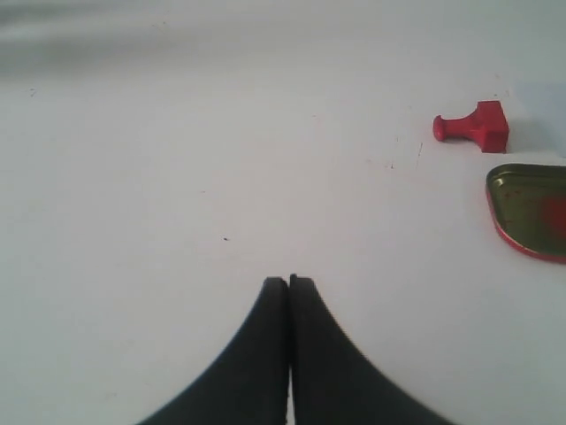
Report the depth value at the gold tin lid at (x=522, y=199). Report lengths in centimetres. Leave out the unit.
30.4

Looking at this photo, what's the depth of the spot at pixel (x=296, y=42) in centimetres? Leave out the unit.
50.4

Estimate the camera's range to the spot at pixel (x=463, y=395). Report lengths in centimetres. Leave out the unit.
21.3

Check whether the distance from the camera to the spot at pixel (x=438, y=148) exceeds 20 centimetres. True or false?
True

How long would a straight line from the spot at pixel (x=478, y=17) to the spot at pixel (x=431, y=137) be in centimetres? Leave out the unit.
27.9

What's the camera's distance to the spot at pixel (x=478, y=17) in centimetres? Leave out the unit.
54.8

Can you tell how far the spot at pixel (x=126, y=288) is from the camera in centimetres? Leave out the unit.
26.2

